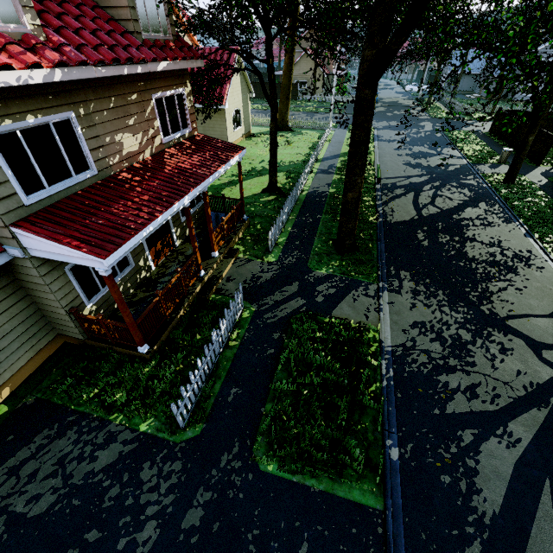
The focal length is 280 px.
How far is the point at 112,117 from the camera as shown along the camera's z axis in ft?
24.0

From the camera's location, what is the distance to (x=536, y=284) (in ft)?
34.2

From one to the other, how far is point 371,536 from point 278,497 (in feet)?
5.83

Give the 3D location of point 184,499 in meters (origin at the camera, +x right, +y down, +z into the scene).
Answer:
(-1.77, 4.29, 5.31)

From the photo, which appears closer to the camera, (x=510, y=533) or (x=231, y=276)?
(x=510, y=533)

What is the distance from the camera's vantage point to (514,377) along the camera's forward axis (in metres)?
7.46

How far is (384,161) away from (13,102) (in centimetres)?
2222

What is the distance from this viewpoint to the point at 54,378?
23.3ft

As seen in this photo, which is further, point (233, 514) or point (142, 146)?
point (142, 146)

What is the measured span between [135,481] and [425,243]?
13205mm

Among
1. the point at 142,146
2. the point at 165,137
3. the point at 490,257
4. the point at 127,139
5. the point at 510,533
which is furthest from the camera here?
the point at 490,257

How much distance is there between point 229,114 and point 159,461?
2366 cm

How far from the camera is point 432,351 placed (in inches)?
319

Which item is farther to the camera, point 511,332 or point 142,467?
point 511,332

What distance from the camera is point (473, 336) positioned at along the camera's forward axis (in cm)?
852

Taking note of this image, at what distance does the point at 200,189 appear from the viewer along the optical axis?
836cm

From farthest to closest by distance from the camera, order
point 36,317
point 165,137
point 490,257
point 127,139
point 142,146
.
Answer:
point 490,257, point 165,137, point 142,146, point 127,139, point 36,317

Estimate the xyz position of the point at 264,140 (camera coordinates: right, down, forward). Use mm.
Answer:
(-1072, -12512, 25422)

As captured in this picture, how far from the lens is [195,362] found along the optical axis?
24.7 ft

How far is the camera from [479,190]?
17.4m

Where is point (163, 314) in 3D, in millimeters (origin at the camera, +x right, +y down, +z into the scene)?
(-3258, 1111, 7988)

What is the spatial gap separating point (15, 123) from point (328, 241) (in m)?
10.4

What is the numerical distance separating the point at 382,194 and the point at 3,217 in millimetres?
16871
